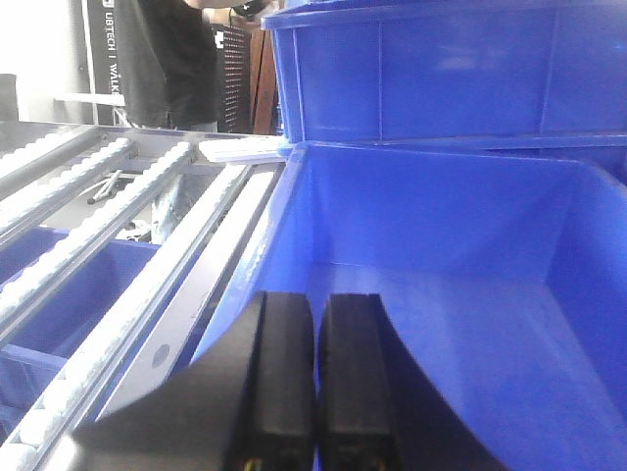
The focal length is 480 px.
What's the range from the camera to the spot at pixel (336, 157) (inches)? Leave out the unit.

23.4

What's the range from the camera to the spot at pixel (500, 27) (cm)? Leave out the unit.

53.4

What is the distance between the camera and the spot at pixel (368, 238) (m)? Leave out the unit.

0.633

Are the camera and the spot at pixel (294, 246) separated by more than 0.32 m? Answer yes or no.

yes

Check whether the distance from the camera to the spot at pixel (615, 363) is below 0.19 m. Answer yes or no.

no

